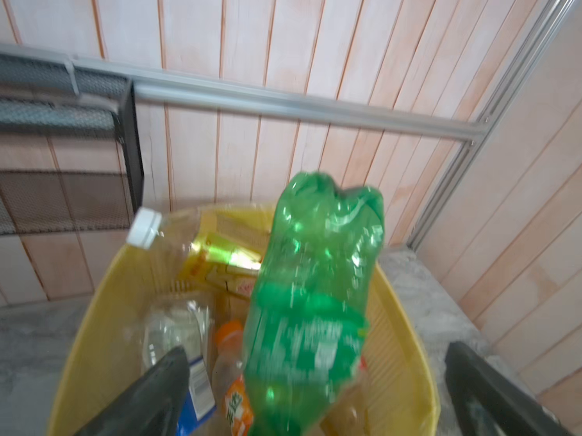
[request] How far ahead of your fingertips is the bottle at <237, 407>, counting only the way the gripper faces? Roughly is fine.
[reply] 60 millimeters.
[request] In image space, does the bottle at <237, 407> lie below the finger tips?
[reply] Yes.
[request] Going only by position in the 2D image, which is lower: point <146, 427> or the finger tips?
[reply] Point <146, 427>.
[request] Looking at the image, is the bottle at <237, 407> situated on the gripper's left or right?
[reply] Left.
